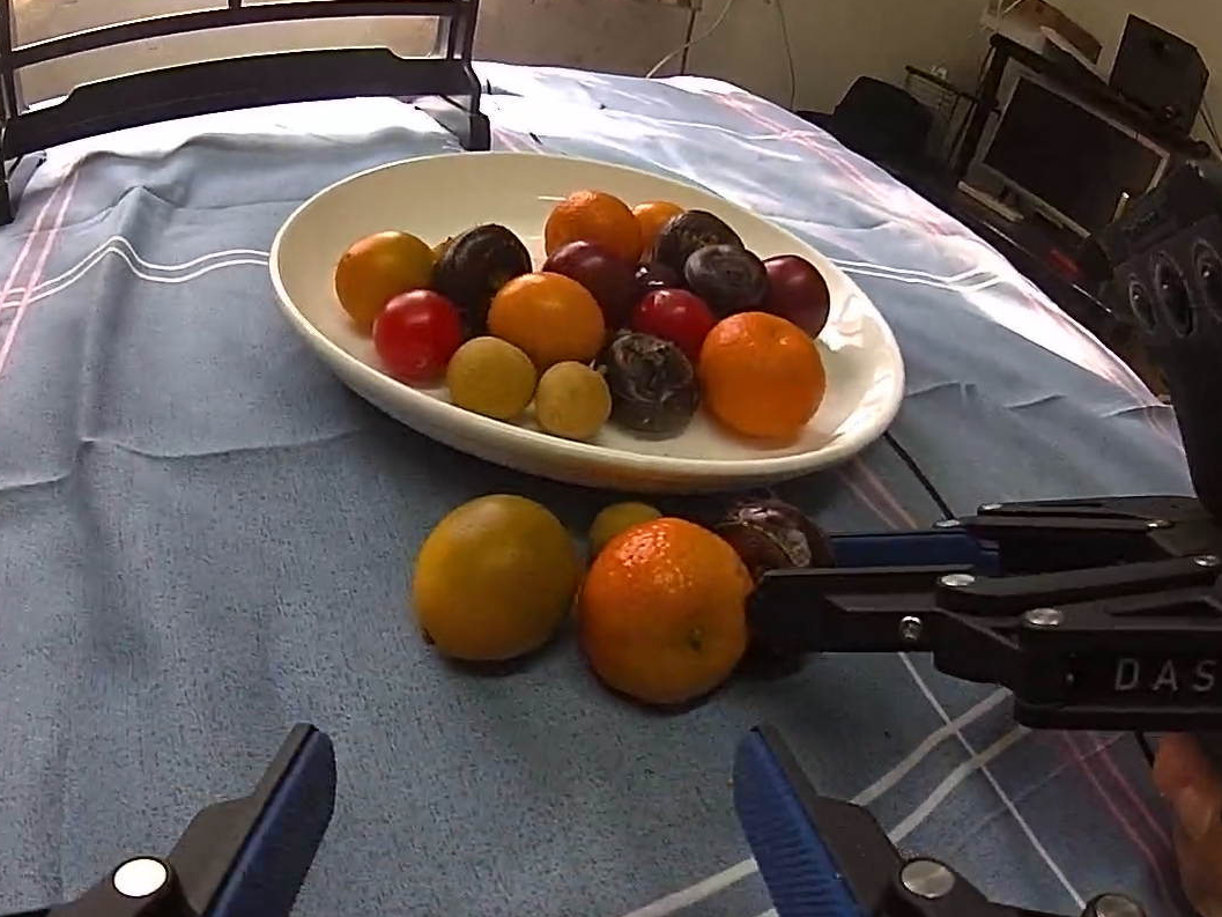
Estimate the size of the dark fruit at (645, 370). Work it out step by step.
True span ~ 3.7 cm
Endpoints: (636, 331), (662, 436)
Apparent span = sqrt((662 - 636)**2 + (436 - 331)**2) = 108 px
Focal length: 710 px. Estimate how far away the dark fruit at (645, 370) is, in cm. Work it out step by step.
Distance = focal length * true span / apparent span = 710 * 3.7 / 108 = 24.3 cm
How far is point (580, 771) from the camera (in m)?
0.159
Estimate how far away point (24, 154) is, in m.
0.345
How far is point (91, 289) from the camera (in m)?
0.247
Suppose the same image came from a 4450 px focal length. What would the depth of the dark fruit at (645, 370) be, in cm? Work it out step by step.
Distance = focal length * true span / apparent span = 4450 * 3.7 / 108 = 152.5 cm
